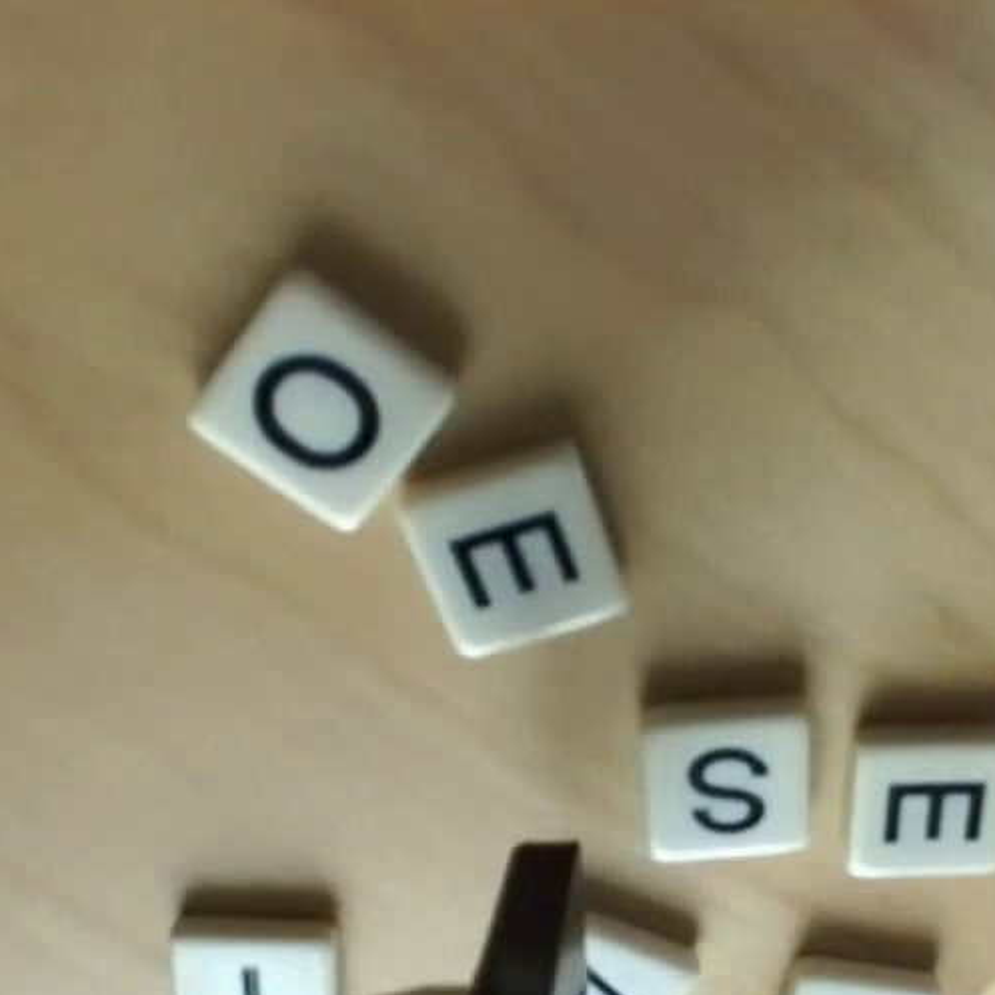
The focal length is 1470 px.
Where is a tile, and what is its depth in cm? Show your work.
Pixel: (321, 409)
Endpoints: (238, 343), (407, 468)
Span in the image = sqrt((407 - 238)**2 + (468 - 343)**2) = 210 px
Actual span ~ 1.8 cm
Distance from the camera = focal length * actual span / span in the image = 1470 * 1.8 / 210 = 12.6 cm
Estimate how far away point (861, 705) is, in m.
0.162
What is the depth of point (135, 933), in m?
0.169
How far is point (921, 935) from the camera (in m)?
0.180
